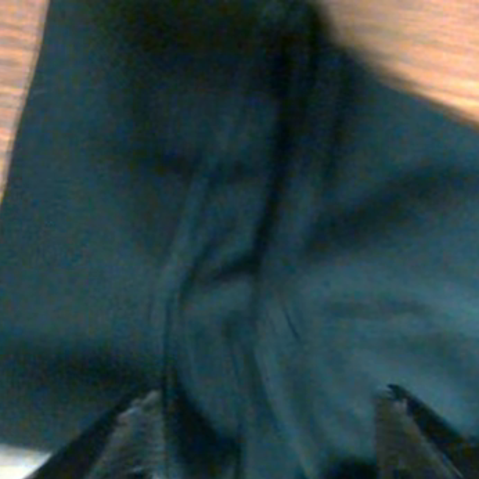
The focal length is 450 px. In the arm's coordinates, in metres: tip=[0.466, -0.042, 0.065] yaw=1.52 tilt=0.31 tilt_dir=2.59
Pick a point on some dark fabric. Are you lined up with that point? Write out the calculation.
Dark fabric: pixel (280, 247)
Spot straight below the gripper: (236, 304)
Error right in the image: about 0.016 m
Error up in the image: about 0.021 m
Image right, in the arm's axes = (cos(yaw), sin(yaw)) = (cos(1.52), sin(1.52)) = (0.051, 0.999)
Image up, in the arm's axes = (-sin(yaw), cos(yaw)) = (-0.999, 0.051)
Move = error right * image right + error up * image up = 0.016 * (0.051, 0.999) + 0.021 * (-0.999, 0.051) = (-0.020, 0.017) m
Goal = tip + move = (0.466, -0.042) + (-0.020, 0.017) = (0.446, -0.025) m
Distance to move = sqrt((-0.020)^2 + 0.017^2) = 0.026 m
Lined up (within 0.02 m)? 0.026 >= 0.02, so no
